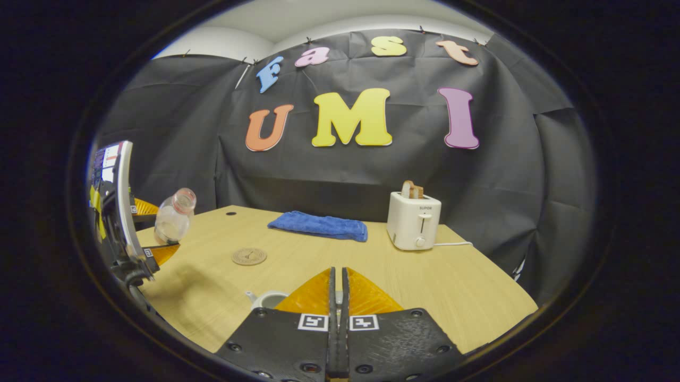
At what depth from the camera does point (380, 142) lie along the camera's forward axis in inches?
24.59

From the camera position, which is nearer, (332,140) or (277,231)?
(277,231)

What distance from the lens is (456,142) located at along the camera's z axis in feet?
1.614

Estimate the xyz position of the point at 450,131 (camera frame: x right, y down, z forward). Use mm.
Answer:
(406, -270, 492)

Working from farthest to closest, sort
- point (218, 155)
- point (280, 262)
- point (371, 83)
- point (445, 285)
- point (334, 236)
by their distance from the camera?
point (218, 155), point (371, 83), point (334, 236), point (280, 262), point (445, 285)

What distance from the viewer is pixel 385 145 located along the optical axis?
2.027ft

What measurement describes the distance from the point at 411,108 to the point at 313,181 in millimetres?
547

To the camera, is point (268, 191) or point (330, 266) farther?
point (268, 191)

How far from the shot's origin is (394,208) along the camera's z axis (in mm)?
529

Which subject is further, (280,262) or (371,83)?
(371,83)

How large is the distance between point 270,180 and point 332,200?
13.33 inches

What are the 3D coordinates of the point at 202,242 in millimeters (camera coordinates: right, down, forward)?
(-435, 165, 370)

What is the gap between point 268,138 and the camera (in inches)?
30.87

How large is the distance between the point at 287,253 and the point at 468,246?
1.819ft

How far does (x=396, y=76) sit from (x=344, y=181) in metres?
0.611

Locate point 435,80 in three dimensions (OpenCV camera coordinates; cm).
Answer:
(40.9, -57.3, 48.3)

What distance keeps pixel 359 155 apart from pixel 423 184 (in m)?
0.282

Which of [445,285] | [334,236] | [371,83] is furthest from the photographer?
[371,83]

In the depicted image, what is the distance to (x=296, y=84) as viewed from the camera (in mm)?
728

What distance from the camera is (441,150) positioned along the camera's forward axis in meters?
0.534

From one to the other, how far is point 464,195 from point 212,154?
1.369 m

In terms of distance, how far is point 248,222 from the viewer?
61.3 cm

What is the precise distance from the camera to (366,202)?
67.8cm
